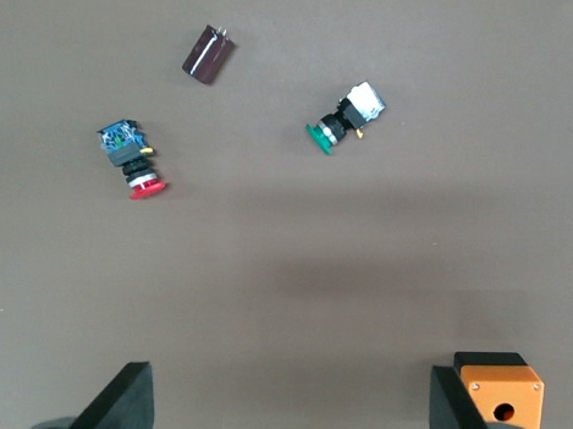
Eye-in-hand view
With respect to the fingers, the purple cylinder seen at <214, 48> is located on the left.
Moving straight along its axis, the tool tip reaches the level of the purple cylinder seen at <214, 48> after 0.32 meters.
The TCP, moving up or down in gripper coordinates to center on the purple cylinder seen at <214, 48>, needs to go 0.18 meters up.
